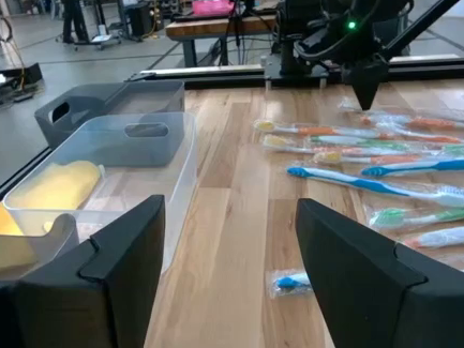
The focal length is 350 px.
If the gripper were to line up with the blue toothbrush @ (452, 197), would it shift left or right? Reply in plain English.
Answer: In this image, the blue toothbrush @ (452, 197) sits on the gripper's right.
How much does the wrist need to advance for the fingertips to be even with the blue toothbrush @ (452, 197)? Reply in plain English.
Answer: The gripper's remaining advance to be level with the blue toothbrush @ (452, 197) is 7.8 inches.
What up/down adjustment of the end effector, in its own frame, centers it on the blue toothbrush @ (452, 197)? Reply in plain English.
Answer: In the tool frame, the vertical correction needed to align with the blue toothbrush @ (452, 197) is 3.6 inches down.
